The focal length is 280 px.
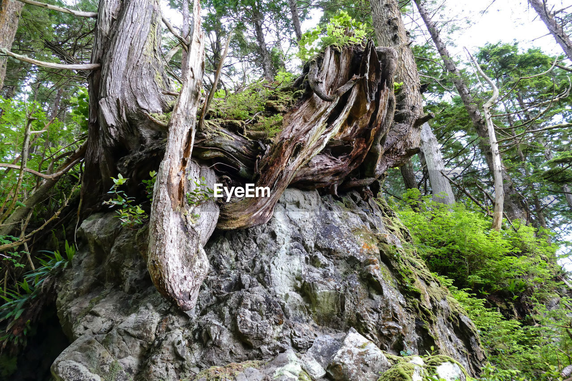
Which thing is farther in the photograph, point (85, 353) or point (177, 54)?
point (177, 54)

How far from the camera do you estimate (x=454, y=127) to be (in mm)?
10898

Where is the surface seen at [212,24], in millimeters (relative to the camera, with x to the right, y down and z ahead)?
(-2458, -5594, 9320)

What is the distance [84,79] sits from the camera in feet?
16.6

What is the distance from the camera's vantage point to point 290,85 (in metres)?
4.17

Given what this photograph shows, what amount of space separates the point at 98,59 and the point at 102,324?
2.90m

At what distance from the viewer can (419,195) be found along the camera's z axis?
29.7ft

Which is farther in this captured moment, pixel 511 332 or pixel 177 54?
pixel 177 54

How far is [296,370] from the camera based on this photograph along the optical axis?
211cm

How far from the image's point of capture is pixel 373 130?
404cm

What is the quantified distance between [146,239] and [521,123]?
15191mm

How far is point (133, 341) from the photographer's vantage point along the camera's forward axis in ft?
7.47

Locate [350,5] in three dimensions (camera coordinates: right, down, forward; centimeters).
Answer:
(231, -663, 991)

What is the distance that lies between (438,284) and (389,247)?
1062mm

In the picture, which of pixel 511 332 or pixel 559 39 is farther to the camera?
pixel 559 39

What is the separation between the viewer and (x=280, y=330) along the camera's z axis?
2445 mm

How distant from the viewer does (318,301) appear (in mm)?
2730

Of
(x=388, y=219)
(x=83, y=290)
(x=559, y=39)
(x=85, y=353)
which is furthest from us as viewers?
(x=559, y=39)

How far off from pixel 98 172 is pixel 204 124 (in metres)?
1.48

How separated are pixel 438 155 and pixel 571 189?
21.6 feet

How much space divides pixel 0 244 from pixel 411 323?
4.46 metres

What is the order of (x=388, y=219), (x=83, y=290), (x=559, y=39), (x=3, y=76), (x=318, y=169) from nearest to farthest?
(x=83, y=290) → (x=318, y=169) → (x=388, y=219) → (x=3, y=76) → (x=559, y=39)

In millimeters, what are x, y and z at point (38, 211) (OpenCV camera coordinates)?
(-3387, 294, 3793)
